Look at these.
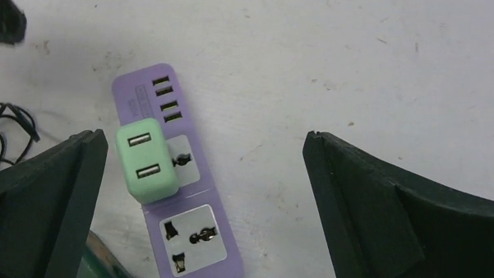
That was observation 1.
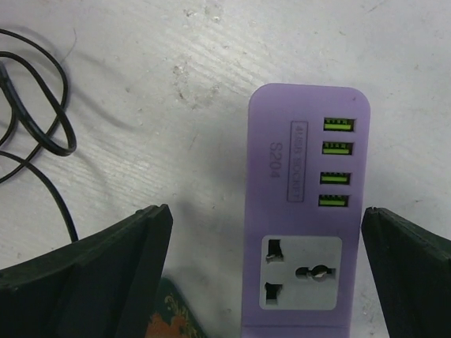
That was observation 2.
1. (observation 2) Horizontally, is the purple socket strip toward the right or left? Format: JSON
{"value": "right"}
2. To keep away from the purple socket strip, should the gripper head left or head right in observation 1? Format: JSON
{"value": "right"}
